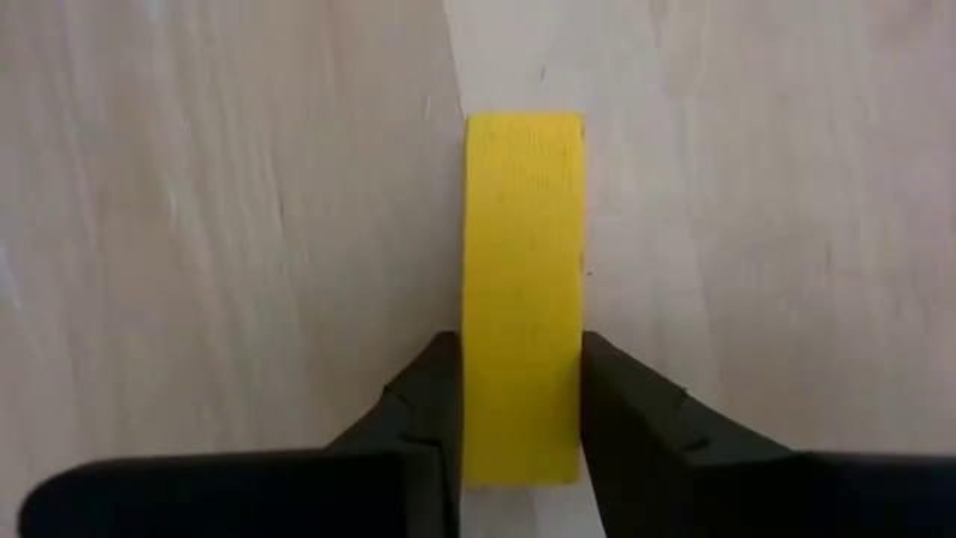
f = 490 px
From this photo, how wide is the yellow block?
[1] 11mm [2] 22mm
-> 2
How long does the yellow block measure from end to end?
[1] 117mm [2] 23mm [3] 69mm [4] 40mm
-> 3
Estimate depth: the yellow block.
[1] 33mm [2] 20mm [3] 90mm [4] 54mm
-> 3
